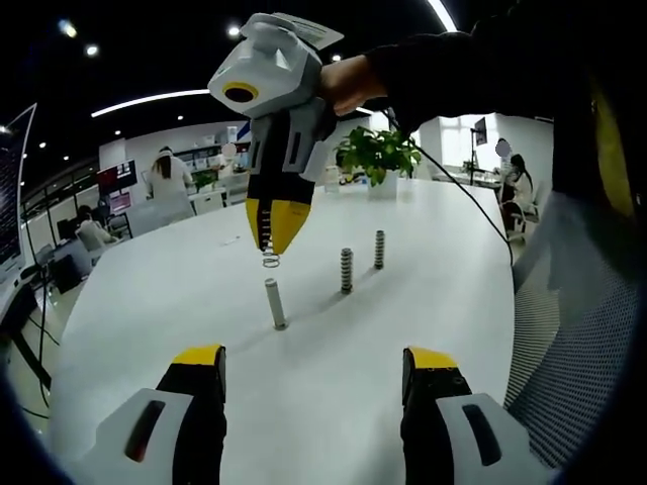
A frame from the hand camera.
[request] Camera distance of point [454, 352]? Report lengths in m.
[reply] Close to 0.156 metres.
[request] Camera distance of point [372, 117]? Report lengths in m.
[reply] Close to 5.206 metres.
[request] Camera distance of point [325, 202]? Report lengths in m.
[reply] Close to 0.871 metres.
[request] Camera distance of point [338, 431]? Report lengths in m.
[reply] Close to 0.109 metres.
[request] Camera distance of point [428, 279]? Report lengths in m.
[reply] Close to 0.278 metres.
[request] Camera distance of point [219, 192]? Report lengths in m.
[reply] Close to 2.664 metres.
